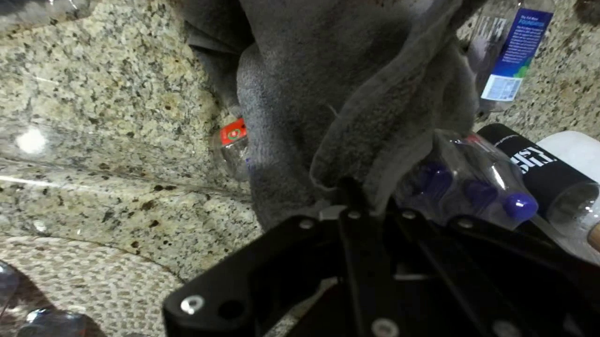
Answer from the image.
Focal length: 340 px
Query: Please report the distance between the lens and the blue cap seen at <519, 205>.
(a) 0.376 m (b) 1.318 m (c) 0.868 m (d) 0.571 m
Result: a
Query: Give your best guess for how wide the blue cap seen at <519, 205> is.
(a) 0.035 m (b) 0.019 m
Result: a
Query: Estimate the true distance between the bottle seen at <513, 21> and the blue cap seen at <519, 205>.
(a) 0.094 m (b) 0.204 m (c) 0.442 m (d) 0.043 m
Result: b
